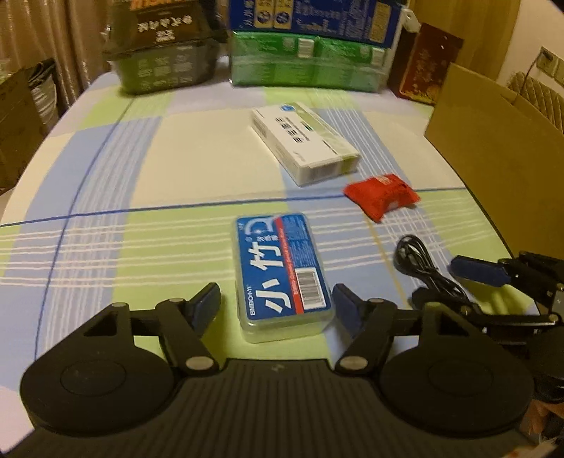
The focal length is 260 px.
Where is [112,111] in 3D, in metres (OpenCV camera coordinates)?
(-0.257, -0.176, 0.325)

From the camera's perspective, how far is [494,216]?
23.8cm

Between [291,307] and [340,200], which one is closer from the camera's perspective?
[291,307]

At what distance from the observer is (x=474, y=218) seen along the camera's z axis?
24.7cm

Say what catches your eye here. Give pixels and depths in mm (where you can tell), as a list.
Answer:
- red packet (382, 197): 224 mm
- blue label (282, 275): 142 mm
- cable (420, 261)
- dark package (162, 60): 318 mm
- white medicine box (305, 143): 252 mm

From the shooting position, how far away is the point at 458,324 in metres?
0.071

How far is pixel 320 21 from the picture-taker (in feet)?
1.029

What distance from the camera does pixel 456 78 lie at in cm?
24.9

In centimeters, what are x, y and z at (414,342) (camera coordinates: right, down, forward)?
(10.0, 8.5, 15.8)

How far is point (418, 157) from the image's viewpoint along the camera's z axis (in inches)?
12.08

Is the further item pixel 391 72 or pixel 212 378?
pixel 391 72

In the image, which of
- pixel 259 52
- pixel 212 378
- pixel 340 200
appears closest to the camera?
pixel 212 378

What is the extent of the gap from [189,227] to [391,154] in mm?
252

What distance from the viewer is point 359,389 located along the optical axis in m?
0.050

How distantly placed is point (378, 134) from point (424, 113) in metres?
0.179

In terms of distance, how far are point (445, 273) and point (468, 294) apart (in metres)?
0.031

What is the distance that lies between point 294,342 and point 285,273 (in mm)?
52

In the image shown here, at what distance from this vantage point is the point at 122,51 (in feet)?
0.907
